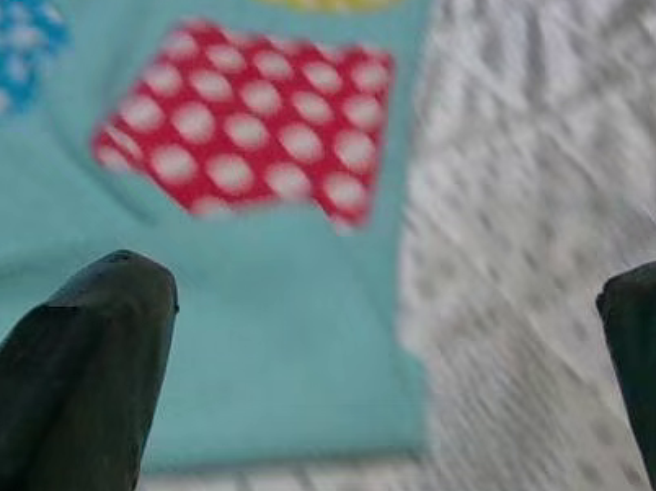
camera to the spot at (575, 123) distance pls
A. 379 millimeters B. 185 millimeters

A. 379 millimeters

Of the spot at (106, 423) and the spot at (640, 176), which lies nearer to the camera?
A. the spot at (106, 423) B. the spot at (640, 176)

A. the spot at (106, 423)

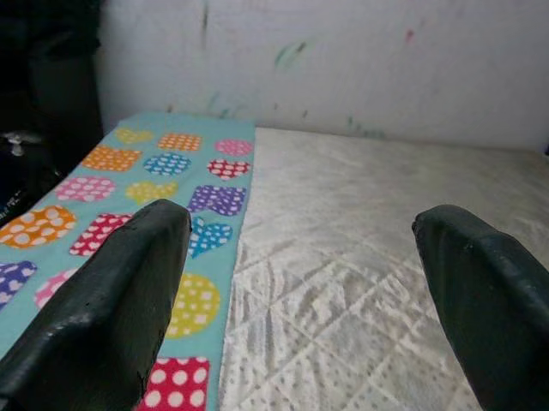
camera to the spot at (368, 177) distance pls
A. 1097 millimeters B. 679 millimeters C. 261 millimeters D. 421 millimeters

A. 1097 millimeters

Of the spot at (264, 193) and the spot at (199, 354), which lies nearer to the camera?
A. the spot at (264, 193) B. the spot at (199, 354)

B. the spot at (199, 354)

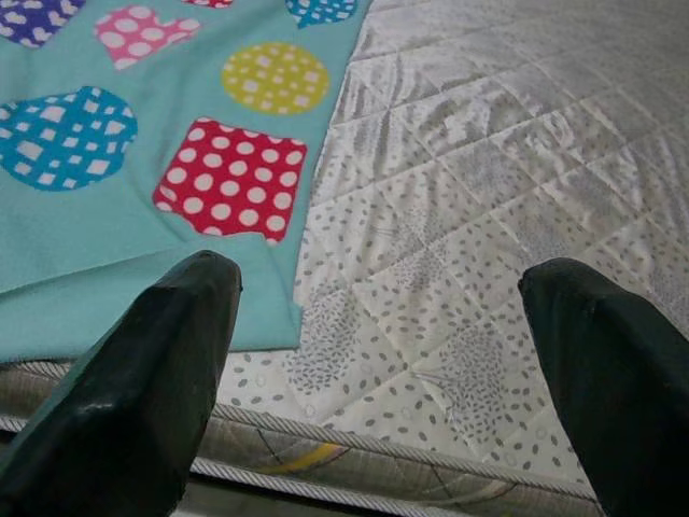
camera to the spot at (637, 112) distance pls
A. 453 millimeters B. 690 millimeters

B. 690 millimeters

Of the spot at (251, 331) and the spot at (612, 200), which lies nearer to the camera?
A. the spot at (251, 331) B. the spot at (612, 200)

A. the spot at (251, 331)

